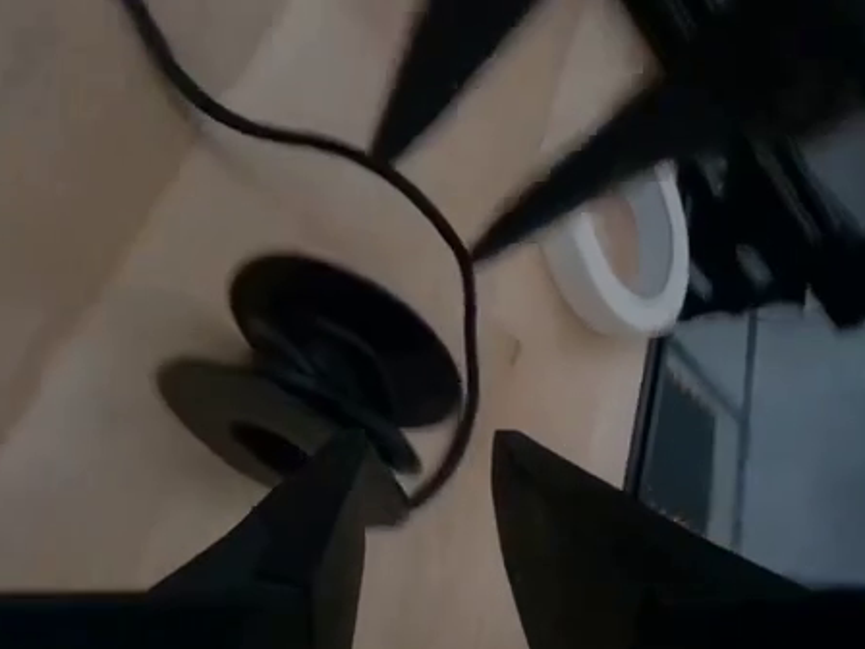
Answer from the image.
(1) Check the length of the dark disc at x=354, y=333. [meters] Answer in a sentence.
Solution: Based on the photo, the length of the dark disc at x=354, y=333 is estimated at 0.063 m.
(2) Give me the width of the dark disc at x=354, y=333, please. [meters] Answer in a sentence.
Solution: The width across the dark disc at x=354, y=333 works out to 0.026 m.
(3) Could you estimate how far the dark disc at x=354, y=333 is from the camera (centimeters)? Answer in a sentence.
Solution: The estimated depth of the dark disc at x=354, y=333 from the camera is 15.1 cm.
